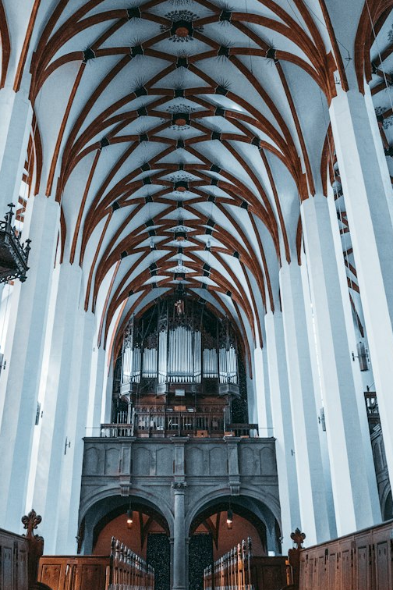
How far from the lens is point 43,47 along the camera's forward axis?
527 inches

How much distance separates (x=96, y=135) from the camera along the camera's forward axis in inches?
732

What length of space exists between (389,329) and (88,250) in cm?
1420

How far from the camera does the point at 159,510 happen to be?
920 inches

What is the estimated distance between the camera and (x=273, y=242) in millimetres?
22018

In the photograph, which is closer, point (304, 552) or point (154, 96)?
point (304, 552)

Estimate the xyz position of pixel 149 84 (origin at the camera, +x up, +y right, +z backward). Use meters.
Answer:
(5.83, -1.31, -17.89)

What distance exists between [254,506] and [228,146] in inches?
498

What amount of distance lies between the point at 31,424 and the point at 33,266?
330cm

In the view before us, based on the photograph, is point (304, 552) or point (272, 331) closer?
point (304, 552)

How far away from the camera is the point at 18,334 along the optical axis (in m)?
14.3

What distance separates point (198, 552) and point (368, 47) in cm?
2394

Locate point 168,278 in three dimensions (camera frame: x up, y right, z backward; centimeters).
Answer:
(84, -129, -3106)

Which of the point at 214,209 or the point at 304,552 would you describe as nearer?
the point at 304,552

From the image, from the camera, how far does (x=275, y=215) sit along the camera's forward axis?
66.2 feet

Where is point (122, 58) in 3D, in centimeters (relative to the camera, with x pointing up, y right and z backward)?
(613, -193, -1659)

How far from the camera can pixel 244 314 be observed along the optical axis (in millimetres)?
29492

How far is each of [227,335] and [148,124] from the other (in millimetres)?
14011

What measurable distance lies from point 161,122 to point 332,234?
7.02m

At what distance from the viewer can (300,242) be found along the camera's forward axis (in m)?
19.5

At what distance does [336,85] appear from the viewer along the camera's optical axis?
12.9 metres

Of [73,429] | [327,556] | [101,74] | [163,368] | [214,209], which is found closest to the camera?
[327,556]

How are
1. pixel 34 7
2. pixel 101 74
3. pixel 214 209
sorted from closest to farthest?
1. pixel 34 7
2. pixel 101 74
3. pixel 214 209
